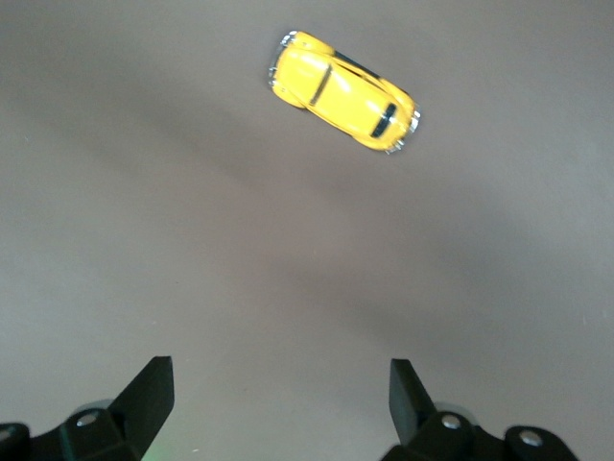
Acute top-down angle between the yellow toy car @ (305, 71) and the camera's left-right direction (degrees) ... 27 degrees
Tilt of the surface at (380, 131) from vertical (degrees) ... 61 degrees
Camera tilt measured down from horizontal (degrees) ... 66 degrees
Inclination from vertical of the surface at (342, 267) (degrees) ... 90 degrees
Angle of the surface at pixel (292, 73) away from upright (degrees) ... 69 degrees
